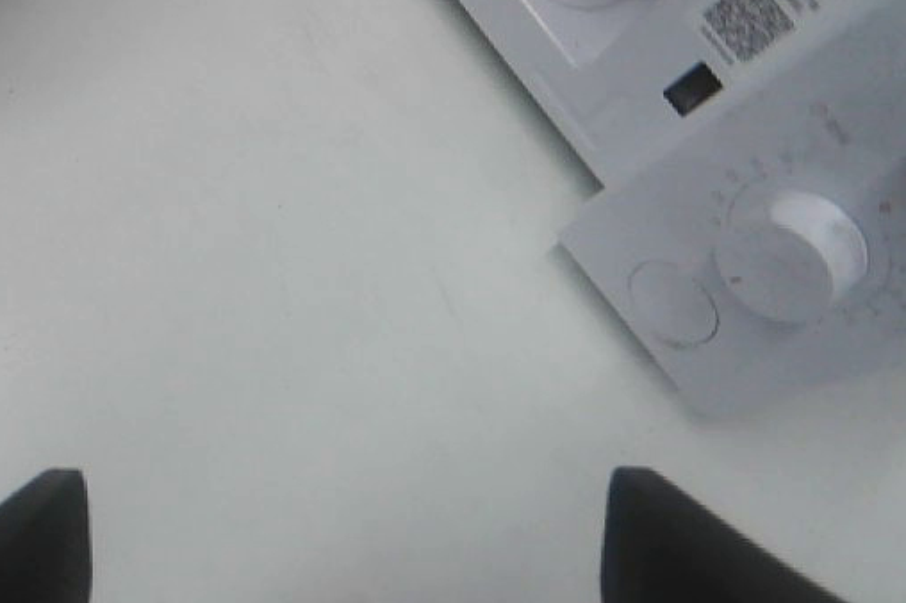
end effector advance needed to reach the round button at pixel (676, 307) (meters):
0.196
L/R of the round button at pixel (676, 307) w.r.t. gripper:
right
